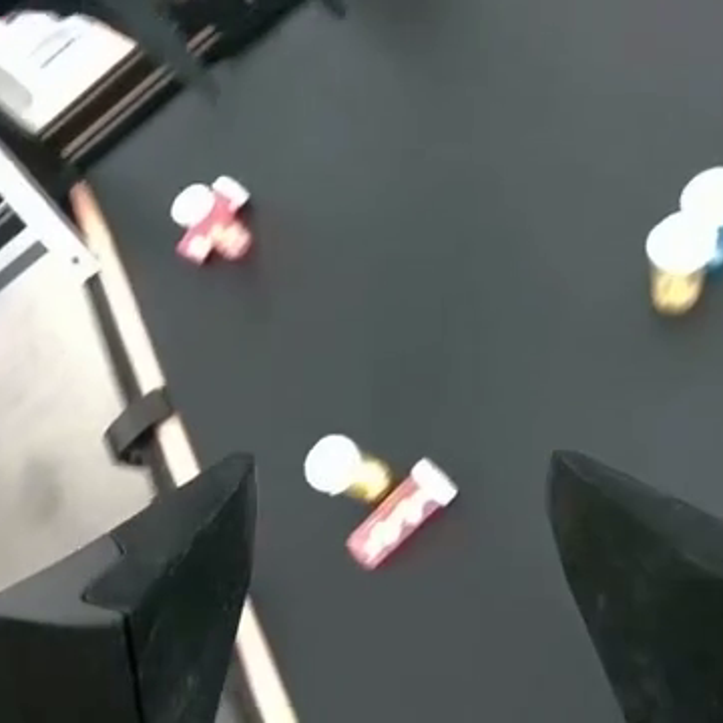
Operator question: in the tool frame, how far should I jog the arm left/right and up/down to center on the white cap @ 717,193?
Right: 16.5 centimeters, up: 2.5 centimeters

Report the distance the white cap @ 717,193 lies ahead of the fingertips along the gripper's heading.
Approximately 21.2 centimeters

